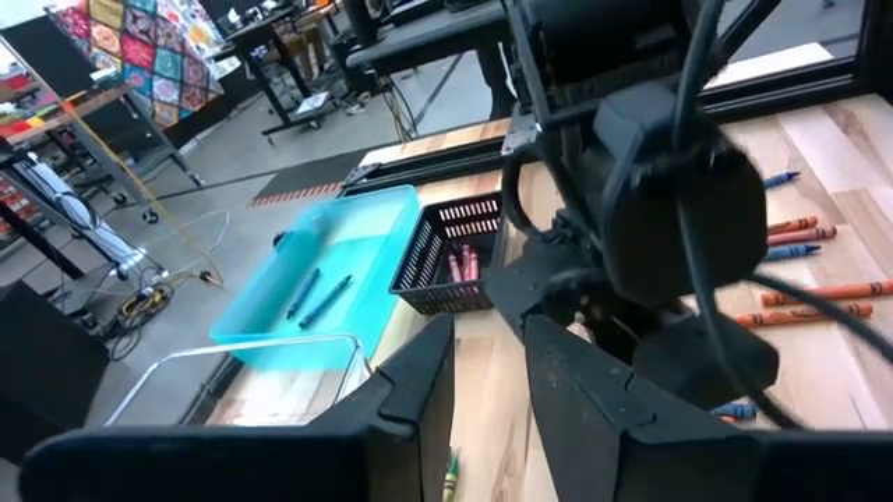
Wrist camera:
If horizontal pixel positions are counted from the image's right edge, is the orange crayon at (796,315)'s value larger or smaller than the gripper's?
(A) larger
(B) smaller
B
Which half of the photo could you skip when looking for the orange crayon at (796,315), left or right?
(A) right
(B) left
B
